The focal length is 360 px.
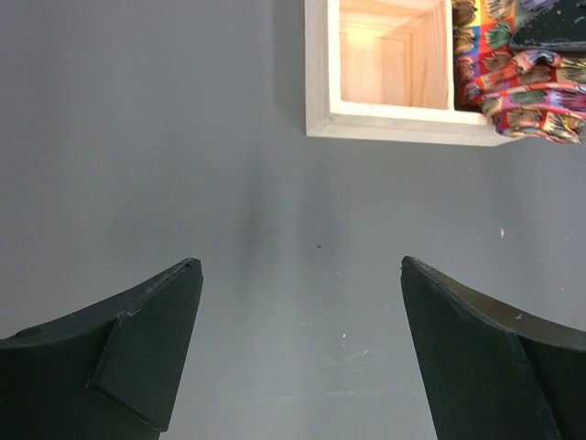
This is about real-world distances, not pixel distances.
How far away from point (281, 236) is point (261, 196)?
0.101 ft

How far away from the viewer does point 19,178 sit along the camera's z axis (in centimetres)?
20.8

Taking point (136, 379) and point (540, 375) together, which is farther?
point (136, 379)

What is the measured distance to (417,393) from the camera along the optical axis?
26.8cm

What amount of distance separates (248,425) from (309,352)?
62 mm

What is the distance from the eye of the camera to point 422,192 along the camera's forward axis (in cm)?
27.2

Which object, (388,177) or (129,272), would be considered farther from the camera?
(388,177)

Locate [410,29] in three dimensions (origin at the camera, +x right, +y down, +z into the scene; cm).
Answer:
(8.2, -13.8, 25.6)

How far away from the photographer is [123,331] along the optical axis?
0.086 metres

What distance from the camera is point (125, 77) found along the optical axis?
223mm

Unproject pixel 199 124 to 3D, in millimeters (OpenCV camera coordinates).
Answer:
(-64, -63, 233)

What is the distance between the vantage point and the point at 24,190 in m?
0.208

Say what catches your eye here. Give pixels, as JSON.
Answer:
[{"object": "held tie", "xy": [526, 78]}]

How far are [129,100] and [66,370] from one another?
0.650 feet

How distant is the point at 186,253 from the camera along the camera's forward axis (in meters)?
0.230

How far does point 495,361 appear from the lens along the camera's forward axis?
7.6 centimetres

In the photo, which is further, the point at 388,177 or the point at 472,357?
the point at 388,177

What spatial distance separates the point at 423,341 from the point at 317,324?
136mm
